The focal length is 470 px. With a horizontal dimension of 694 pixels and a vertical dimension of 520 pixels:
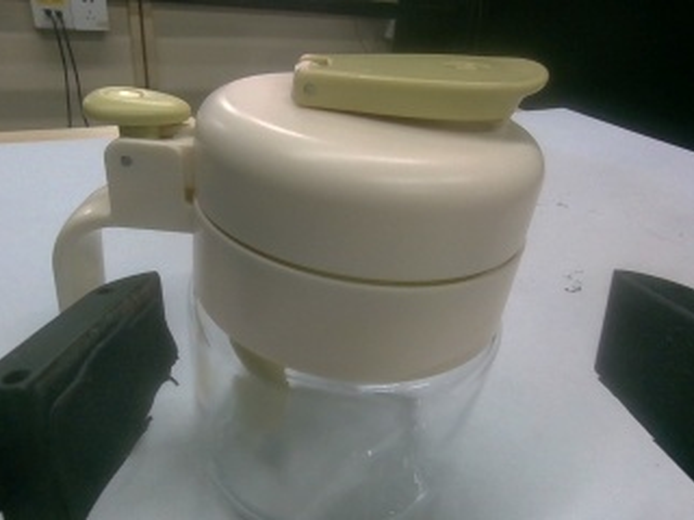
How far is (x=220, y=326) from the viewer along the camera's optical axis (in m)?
0.10

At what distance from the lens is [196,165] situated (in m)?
0.10

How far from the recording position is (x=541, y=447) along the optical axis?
180mm

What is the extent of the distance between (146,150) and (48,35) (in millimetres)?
1390

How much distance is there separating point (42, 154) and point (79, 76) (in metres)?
1.12

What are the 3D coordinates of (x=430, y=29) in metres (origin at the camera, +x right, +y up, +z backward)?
(0.256, 0.709, -1.445)

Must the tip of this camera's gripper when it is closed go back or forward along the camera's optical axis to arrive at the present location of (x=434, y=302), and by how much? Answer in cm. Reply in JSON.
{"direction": "back", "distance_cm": 2.2}

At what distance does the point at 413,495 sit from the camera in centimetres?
15.7

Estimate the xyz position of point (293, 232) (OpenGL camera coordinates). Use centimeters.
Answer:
(-1.0, 0.5, -8.4)

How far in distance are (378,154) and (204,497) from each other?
0.406 feet

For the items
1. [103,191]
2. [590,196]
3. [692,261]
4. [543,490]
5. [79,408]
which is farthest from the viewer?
[590,196]

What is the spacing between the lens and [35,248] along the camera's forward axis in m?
0.24

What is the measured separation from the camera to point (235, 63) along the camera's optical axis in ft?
4.95

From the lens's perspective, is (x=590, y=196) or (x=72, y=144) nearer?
(x=72, y=144)

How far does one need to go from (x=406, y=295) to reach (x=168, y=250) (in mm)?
200

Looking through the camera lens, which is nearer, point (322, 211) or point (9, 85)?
point (322, 211)

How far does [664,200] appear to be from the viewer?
1.382 feet

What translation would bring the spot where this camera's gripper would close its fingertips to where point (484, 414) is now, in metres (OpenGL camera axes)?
(0.048, -0.055, -0.076)

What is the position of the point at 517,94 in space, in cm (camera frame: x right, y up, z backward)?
(3.3, 3.2, -9.1)

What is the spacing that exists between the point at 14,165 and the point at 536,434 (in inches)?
13.98

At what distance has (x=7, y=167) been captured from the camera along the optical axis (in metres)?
0.31

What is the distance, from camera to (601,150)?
52.8 centimetres

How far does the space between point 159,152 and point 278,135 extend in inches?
1.20

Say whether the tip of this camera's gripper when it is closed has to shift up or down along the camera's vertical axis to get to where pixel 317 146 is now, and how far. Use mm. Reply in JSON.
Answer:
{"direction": "up", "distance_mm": 27}

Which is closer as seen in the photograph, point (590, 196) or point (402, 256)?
point (402, 256)

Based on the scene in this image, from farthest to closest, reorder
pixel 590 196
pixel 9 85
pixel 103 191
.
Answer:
pixel 9 85, pixel 590 196, pixel 103 191

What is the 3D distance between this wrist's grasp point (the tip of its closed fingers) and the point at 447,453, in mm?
91
